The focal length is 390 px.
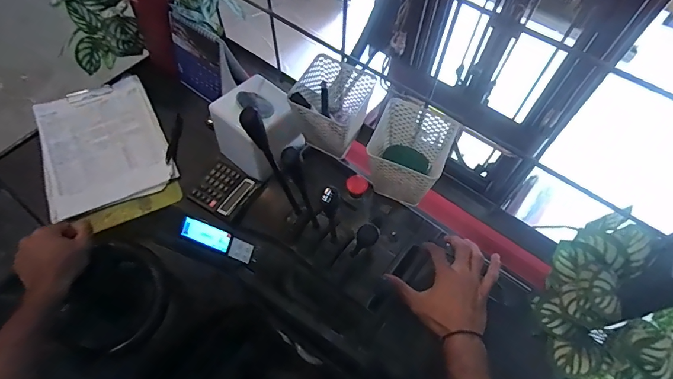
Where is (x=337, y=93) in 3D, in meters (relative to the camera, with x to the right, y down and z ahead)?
(0.003, -0.184, 0.752)

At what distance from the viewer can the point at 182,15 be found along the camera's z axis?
31.18 inches

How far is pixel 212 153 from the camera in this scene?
32.33 inches

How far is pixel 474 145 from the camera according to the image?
2046 millimetres

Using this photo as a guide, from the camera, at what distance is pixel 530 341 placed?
566 mm

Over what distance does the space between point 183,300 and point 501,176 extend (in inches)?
66.78

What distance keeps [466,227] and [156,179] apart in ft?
2.14

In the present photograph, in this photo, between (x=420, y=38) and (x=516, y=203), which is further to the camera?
(x=516, y=203)

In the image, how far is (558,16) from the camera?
4.491ft

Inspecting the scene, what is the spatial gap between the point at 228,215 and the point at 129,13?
1.592ft

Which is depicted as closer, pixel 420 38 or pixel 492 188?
pixel 420 38

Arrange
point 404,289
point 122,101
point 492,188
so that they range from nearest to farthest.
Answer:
1. point 404,289
2. point 122,101
3. point 492,188

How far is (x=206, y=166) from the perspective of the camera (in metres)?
0.81

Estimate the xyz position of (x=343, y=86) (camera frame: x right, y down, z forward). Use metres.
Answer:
(0.014, -0.197, 0.746)

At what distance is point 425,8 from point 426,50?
0.17 m

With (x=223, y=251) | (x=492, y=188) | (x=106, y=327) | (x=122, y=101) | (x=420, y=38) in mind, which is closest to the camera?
(x=106, y=327)

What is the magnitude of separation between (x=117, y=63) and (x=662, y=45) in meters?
2.67

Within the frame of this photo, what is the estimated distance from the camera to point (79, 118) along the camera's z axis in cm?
85.9

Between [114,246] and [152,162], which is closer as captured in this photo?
[114,246]

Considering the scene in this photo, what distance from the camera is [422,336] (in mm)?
579

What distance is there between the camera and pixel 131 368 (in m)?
0.66

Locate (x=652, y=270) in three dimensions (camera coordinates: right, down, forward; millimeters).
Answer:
(398, 102, 493)

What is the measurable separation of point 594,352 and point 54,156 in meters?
1.00
